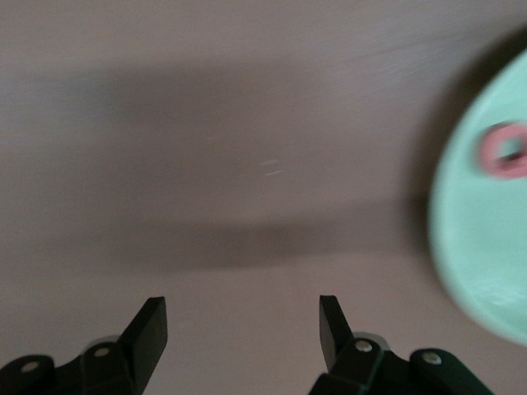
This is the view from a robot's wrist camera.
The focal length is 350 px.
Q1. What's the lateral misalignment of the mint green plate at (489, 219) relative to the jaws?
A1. Right by 14.5cm

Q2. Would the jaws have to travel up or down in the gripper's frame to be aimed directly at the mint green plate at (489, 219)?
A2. Up

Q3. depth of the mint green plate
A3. About 20.3cm

